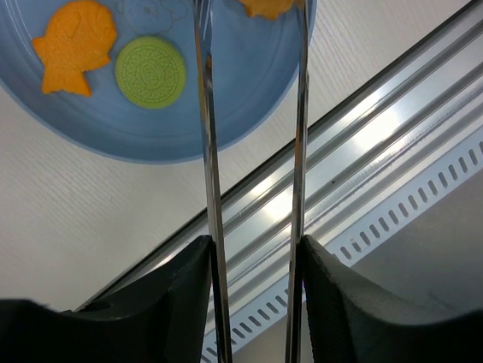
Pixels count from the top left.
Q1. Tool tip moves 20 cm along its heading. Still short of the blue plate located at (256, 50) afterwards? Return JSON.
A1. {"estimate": false}

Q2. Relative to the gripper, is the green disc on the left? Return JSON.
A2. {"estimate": true}

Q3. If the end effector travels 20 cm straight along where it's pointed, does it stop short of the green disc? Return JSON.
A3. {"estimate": false}

